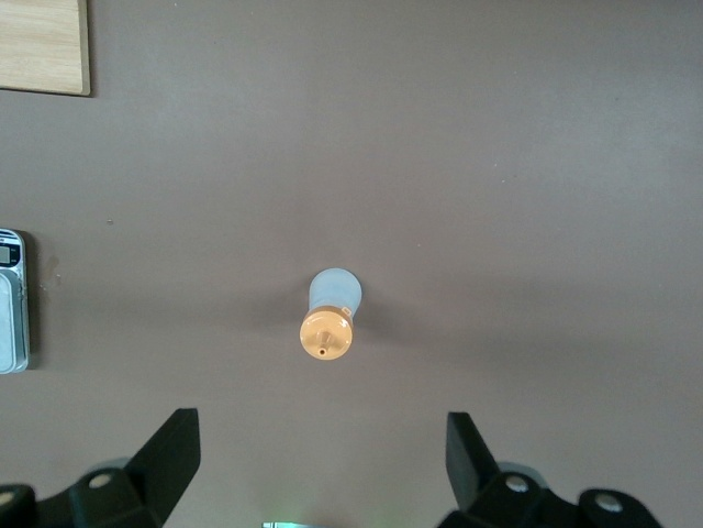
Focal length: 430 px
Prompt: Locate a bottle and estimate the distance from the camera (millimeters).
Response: (x=328, y=320), 423 mm

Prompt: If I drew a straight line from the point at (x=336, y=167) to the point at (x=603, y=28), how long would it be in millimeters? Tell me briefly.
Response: Best guess: 361 mm.

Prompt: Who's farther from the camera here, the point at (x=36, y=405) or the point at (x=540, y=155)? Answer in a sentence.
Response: The point at (x=36, y=405) is further away.

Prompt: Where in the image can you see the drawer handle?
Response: I can't see the drawer handle here.

